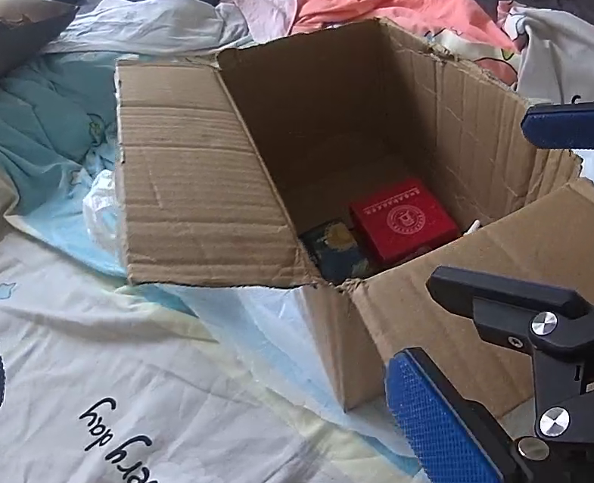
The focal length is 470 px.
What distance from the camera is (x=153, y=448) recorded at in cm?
31.5

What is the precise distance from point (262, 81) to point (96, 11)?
1.550ft

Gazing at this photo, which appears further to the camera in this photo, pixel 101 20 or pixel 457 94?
pixel 101 20

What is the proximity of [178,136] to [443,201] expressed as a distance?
0.263m

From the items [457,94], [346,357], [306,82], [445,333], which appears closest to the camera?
[445,333]

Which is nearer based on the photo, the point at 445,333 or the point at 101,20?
the point at 445,333

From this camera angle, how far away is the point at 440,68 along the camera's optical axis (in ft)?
1.100

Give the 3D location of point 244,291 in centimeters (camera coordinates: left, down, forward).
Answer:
(4.3, 4.2, 38.7)

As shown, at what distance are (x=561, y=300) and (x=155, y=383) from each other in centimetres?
32.2

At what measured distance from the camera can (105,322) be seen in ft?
1.255

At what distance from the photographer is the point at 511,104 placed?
27.4 centimetres

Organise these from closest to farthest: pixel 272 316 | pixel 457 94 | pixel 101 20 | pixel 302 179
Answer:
pixel 457 94 → pixel 272 316 → pixel 302 179 → pixel 101 20

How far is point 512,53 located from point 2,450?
0.679m

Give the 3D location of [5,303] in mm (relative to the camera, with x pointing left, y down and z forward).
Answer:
(300, 70, 416)

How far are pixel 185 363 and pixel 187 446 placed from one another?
0.070m

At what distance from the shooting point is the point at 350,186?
1.484 feet

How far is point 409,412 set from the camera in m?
0.106

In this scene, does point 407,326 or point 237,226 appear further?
point 237,226

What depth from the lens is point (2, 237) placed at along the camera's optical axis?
1.646 feet

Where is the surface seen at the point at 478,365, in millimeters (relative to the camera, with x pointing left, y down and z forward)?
(-69, 45, 161)

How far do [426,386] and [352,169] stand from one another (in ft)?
1.255

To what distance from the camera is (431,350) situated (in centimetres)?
16.8

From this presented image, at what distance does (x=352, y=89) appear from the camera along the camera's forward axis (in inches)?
16.64
